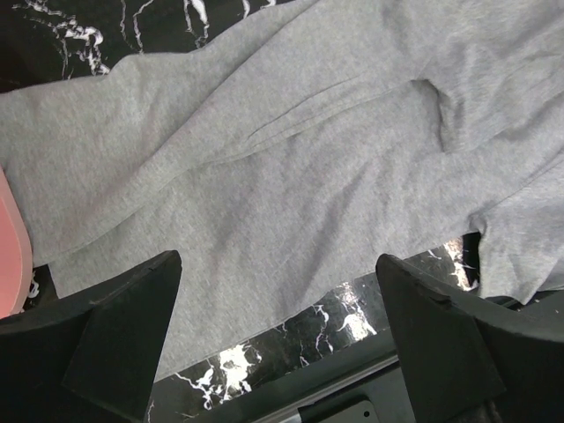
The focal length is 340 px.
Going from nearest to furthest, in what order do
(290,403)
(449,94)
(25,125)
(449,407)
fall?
1. (449,407)
2. (25,125)
3. (449,94)
4. (290,403)

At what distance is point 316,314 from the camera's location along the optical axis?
346mm

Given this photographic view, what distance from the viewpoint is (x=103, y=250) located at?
316mm

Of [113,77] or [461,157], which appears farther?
[461,157]

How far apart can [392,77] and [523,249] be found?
8.75 inches

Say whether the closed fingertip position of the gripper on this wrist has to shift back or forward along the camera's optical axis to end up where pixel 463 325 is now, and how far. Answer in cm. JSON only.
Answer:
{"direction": "back", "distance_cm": 7.0}

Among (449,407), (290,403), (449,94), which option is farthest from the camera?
(290,403)

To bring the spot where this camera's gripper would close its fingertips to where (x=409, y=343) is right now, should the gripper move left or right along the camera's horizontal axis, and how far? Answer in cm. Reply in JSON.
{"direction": "right", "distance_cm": 4.4}

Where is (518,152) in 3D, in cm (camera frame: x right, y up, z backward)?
(25.3, 6.8, -36.5)

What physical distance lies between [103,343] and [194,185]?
25.2 cm

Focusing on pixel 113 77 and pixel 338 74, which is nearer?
pixel 113 77

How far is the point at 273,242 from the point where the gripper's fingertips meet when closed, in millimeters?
189

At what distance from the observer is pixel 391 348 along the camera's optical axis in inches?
14.19

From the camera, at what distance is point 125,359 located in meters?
0.097

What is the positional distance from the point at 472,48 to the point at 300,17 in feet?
0.579

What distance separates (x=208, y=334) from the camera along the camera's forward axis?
330 mm

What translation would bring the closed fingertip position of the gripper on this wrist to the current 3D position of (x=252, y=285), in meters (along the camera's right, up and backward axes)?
(-0.028, -0.050, -0.186)

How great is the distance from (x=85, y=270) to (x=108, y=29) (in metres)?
0.222

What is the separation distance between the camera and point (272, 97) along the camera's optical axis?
1.045ft

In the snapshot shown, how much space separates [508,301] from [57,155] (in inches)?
19.00

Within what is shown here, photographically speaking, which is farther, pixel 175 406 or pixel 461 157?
pixel 461 157

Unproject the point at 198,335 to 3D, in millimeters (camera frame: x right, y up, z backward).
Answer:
(-81, -116, -329)

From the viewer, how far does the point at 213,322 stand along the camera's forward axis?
33.0 centimetres

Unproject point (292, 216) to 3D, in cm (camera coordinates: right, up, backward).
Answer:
(0.9, -0.2, -33.9)

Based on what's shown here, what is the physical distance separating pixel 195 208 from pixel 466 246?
0.286m

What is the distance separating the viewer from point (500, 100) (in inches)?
14.06

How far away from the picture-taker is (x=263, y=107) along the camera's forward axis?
31.5 centimetres
